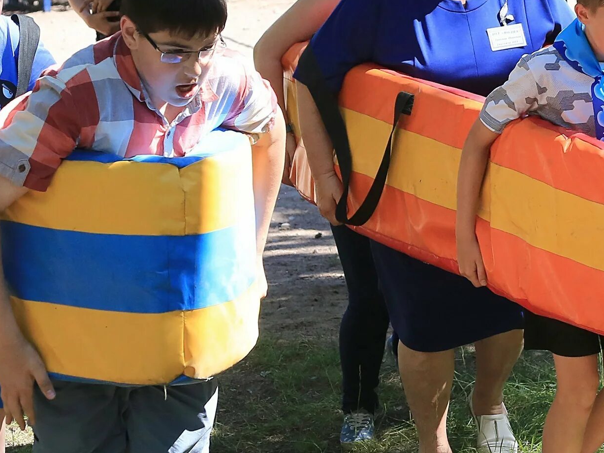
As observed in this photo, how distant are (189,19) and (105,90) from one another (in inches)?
9.6

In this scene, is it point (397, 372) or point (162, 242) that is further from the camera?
point (397, 372)

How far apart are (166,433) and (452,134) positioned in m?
1.26

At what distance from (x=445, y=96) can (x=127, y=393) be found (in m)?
1.29

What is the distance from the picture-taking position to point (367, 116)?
4223mm

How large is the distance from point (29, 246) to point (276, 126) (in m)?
0.64

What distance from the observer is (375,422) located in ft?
16.7

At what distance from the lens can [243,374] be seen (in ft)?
18.9

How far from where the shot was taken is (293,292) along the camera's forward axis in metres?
6.86

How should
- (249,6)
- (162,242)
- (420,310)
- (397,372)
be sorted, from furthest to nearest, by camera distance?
(249,6)
(397,372)
(420,310)
(162,242)

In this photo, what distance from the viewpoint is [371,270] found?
4.91 meters

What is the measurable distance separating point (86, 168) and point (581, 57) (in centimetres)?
134

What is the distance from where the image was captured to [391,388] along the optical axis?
549 centimetres

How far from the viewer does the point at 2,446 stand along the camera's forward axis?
3.70 meters

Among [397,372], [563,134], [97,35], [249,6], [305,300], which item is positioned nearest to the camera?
[563,134]

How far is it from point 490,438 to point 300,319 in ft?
6.00

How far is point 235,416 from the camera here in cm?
530

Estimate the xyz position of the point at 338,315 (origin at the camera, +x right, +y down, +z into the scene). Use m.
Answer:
(0.16, 0.39, 6.45)

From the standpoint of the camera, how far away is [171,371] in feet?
9.73

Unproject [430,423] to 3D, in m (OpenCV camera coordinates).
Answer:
(0.39, 0.60, 4.45)

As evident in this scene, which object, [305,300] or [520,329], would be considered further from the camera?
[305,300]

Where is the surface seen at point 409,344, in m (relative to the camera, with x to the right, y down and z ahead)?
(0.32, 0.35, 4.34)
